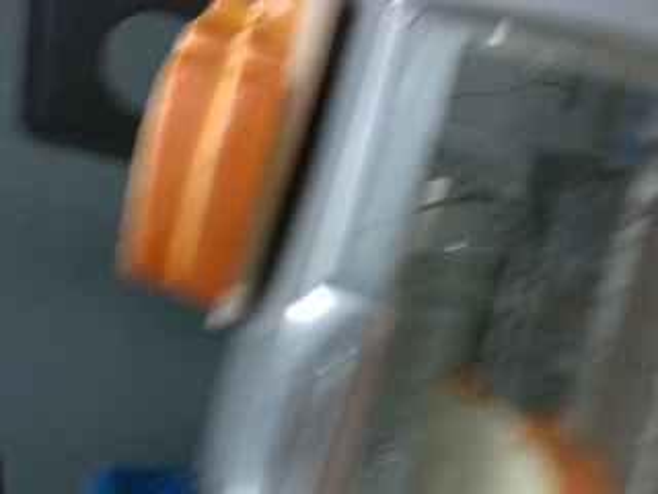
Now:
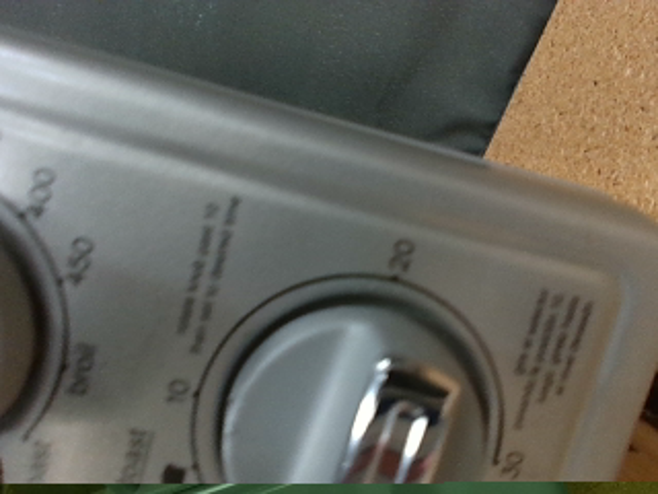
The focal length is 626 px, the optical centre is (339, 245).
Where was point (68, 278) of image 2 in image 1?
out of view
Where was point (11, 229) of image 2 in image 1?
out of view
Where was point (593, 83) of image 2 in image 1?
out of view
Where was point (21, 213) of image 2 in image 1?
out of view
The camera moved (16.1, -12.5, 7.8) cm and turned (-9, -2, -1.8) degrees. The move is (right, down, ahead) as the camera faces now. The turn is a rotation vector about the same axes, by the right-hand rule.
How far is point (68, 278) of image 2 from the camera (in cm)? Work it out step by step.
In image 1: out of view, so can't triangulate
Estimated depth ≈ 8.2 cm
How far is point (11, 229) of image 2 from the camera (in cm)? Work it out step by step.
In image 1: out of view, so can't triangulate
Estimated depth ≈ 8.1 cm
